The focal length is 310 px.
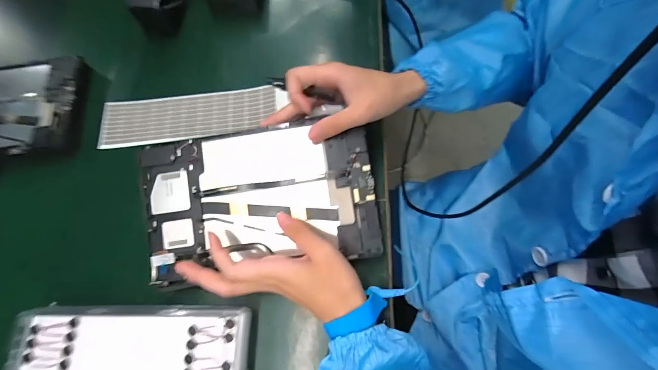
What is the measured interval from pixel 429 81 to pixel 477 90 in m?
0.059

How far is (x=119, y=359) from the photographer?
0.288m

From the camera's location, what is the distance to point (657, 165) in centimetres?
19.9

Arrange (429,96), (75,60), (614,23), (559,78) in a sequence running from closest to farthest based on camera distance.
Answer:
(614,23) → (559,78) → (429,96) → (75,60)

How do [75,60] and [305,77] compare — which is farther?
[75,60]

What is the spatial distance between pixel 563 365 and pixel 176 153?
36.8cm

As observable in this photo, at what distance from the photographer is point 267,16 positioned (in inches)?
18.90

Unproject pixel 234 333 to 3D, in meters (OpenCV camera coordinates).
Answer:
(-0.089, 0.140, 0.294)

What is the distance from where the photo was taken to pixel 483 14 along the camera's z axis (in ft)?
2.002

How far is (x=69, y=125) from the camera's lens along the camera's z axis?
409 mm

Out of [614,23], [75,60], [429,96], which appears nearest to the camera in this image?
[614,23]

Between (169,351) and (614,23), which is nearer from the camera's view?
(614,23)

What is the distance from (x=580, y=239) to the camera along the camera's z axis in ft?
0.854

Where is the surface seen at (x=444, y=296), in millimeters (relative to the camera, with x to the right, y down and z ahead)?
(161, 155, 432)

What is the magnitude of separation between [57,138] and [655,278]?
2.053 ft

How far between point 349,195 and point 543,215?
203mm

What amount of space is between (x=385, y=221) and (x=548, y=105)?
19.3 cm

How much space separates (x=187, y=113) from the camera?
1.372 feet

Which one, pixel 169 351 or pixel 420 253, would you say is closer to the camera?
pixel 169 351

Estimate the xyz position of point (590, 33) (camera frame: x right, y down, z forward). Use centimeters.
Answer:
(21.0, -12.2, 25.0)

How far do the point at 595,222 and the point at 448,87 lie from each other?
0.590 feet

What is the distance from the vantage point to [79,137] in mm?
407

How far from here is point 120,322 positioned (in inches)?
11.59
